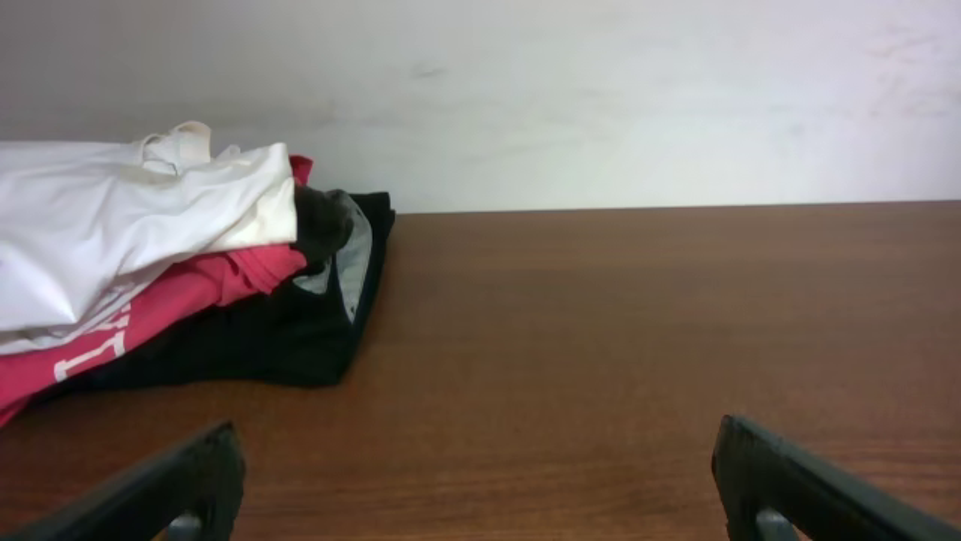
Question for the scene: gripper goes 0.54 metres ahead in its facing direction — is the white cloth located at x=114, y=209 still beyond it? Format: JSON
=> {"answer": false}
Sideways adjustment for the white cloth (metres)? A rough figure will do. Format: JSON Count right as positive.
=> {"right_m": -0.23}
